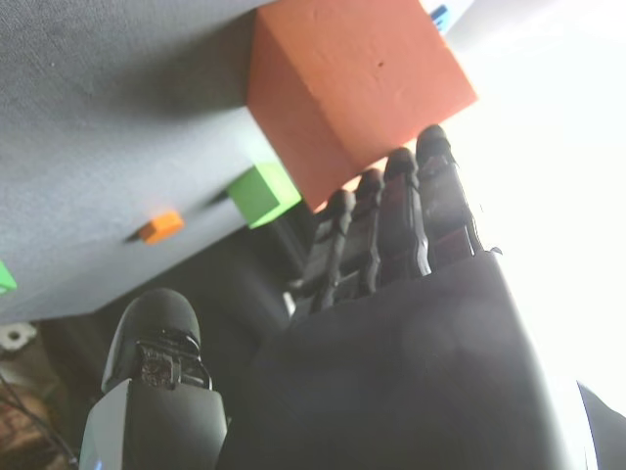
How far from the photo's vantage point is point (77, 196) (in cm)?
23.0

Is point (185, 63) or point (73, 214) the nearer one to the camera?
point (185, 63)

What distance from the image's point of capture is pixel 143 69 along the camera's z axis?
160 mm

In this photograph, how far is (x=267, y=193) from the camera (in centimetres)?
41.9

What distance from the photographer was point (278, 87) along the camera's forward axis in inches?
7.75

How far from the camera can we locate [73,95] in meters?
0.15

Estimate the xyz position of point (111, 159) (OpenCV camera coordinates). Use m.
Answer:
(-0.149, -0.061, 0.215)

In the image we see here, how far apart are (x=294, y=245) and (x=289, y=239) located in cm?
2.2

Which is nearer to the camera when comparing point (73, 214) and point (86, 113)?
point (86, 113)

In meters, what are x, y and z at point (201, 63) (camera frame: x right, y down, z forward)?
(-0.076, -0.106, 0.182)

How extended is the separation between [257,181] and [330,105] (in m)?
0.27

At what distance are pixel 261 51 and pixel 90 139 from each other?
4.37 inches

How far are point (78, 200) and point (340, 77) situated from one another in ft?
0.69

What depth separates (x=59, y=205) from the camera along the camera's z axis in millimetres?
225

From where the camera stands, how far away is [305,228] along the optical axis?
848 millimetres

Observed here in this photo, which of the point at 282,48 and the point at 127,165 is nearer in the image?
the point at 282,48

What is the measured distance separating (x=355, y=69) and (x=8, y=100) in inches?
6.33

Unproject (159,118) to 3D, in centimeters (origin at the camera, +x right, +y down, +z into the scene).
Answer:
(-11.2, -8.4, 20.6)

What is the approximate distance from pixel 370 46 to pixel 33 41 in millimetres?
154

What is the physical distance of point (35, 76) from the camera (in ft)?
0.42

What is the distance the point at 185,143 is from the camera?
0.26 m
